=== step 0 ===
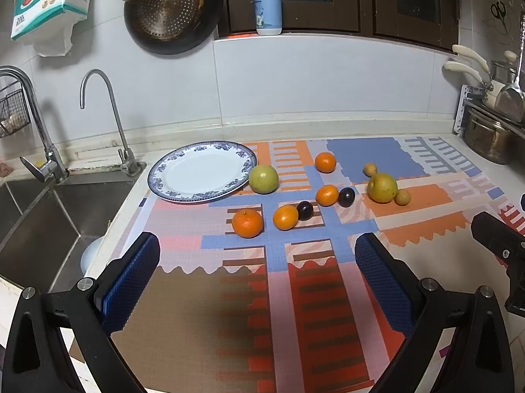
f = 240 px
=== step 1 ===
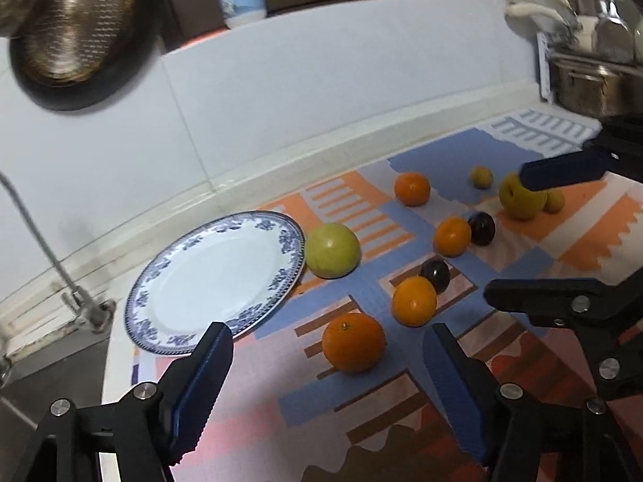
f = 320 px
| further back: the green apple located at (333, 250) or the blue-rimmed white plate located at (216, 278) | blue-rimmed white plate |
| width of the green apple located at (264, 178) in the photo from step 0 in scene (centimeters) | 4.9 |
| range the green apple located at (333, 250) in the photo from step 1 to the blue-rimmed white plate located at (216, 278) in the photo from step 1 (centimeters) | 14.1 |
